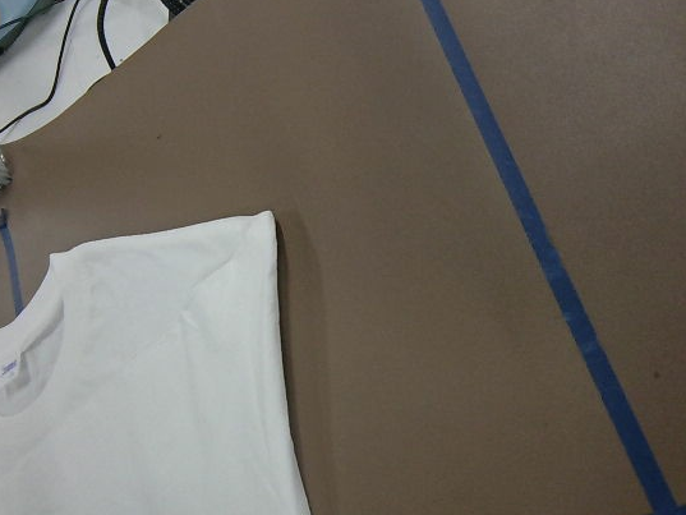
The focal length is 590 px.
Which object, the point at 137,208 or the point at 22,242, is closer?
the point at 137,208

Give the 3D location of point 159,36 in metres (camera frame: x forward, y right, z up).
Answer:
(0.443, -0.138, 0.166)

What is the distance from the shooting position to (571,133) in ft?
0.936

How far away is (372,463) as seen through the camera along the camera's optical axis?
1.053ft

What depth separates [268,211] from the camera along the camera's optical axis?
37.1cm

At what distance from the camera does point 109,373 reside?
0.430 meters

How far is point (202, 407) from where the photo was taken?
15.04 inches

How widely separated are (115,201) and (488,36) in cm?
29.4

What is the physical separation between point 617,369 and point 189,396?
0.847 feet

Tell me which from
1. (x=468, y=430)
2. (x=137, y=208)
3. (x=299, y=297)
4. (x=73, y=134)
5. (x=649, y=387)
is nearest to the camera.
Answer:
(x=649, y=387)

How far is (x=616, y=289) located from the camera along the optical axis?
0.880 ft

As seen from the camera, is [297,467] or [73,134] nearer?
[297,467]

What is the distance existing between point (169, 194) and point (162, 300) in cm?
7.5

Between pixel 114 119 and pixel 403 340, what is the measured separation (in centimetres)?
29.3

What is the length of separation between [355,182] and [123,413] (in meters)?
0.232

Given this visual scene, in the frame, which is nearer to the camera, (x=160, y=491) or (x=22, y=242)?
(x=160, y=491)

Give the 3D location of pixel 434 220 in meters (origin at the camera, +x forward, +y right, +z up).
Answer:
(0.317, 0.050, 0.020)

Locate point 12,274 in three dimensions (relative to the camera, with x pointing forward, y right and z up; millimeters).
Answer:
(503, -276, -14)

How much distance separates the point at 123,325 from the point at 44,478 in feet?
0.445

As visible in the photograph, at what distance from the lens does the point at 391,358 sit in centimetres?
32.2

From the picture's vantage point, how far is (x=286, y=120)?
14.75 inches

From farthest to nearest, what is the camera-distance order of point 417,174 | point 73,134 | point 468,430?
point 73,134, point 417,174, point 468,430

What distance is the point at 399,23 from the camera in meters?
0.340
